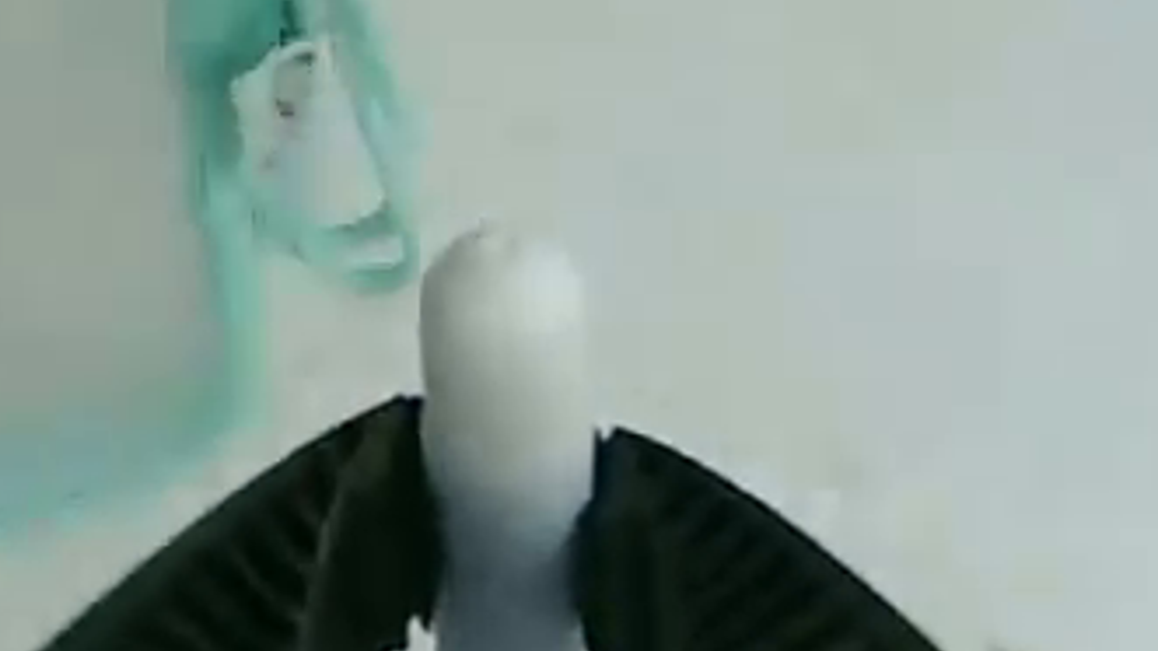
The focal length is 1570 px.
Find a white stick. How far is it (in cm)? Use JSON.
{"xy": [502, 344], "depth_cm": 12.2}
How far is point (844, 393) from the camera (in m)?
0.397
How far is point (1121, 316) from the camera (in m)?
0.426
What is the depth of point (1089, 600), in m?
0.394
